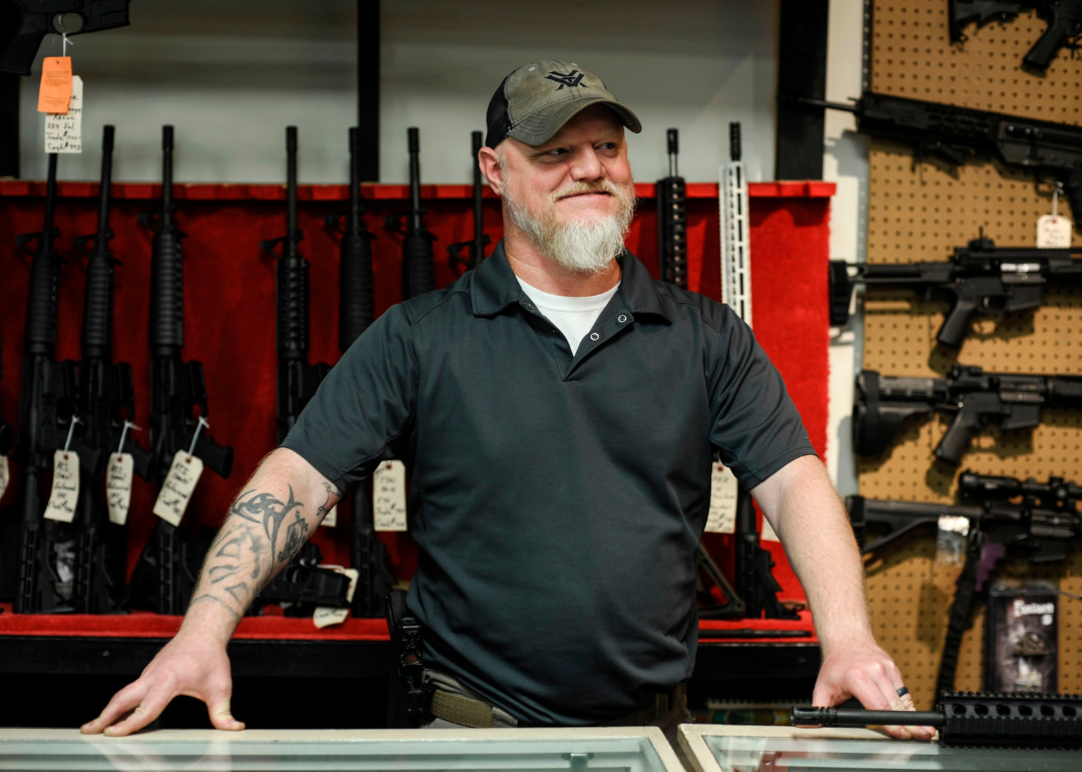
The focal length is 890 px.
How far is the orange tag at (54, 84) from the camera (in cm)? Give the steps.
Endpoints: (59, 56), (53, 113)
Physical size ≈ 13.1 cm
Apparent size = sqrt((59 - 53)^2 + (113 - 56)^2) = 57 px
Depth = focal length * physical size / apparent size = 890 * 13.1 / 57 = 204.5 cm
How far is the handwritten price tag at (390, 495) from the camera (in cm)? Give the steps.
Endpoints: (388, 460), (390, 531)
Physical size ≈ 19.5 cm
Apparent size = sqrt((390 - 388)^2 + (531 - 460)^2) = 71 px
Depth = focal length * physical size / apparent size = 890 * 19.5 / 71 = 244.4 cm
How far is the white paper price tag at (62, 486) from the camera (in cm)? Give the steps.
Endpoints: (70, 450), (58, 520)
Physical size ≈ 19.1 cm
Apparent size = sqrt((70 - 58)^2 + (520 - 450)^2) = 71 px
Depth = focal length * physical size / apparent size = 890 * 19.1 / 71 = 239.4 cm
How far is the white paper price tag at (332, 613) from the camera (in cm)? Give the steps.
Endpoints: (338, 565), (331, 626)
Physical size ≈ 16.0 cm
Apparent size = sqrt((338 - 331)^2 + (626 - 565)^2) = 61 px
Depth = focal length * physical size / apparent size = 890 * 16.0 / 61 = 233.4 cm
